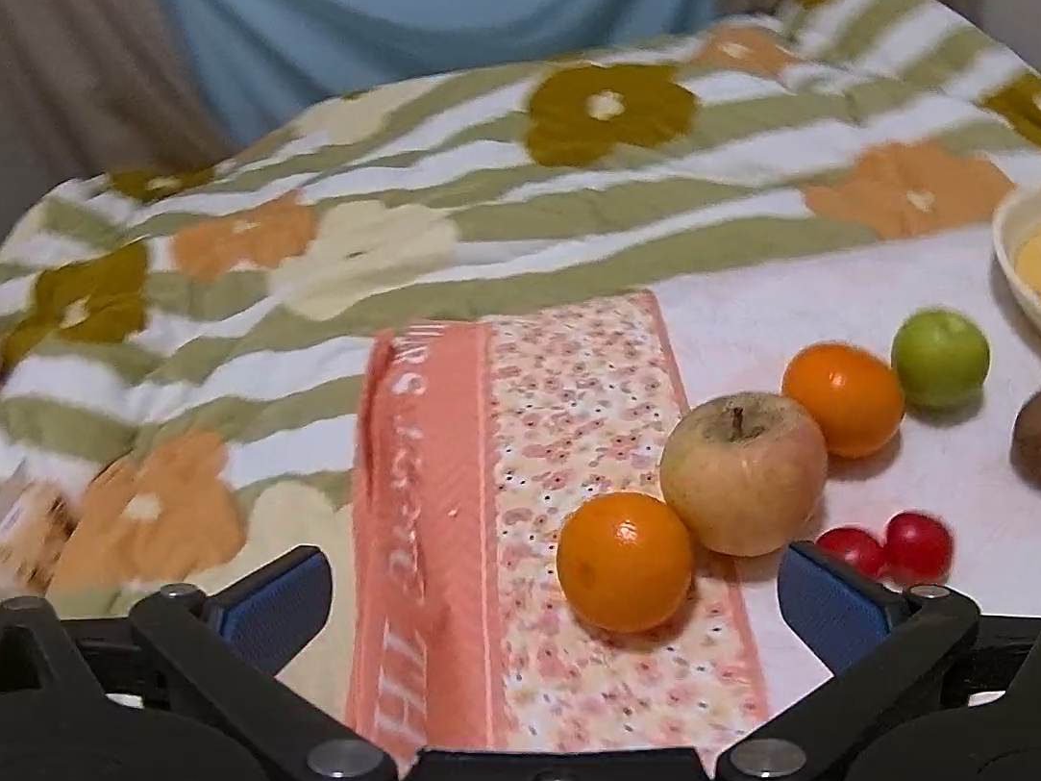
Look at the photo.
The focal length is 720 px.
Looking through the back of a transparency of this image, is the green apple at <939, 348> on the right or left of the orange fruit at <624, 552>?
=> left
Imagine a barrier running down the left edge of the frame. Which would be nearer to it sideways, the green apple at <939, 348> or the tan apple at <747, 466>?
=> the tan apple
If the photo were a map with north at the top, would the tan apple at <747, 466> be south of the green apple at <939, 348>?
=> yes
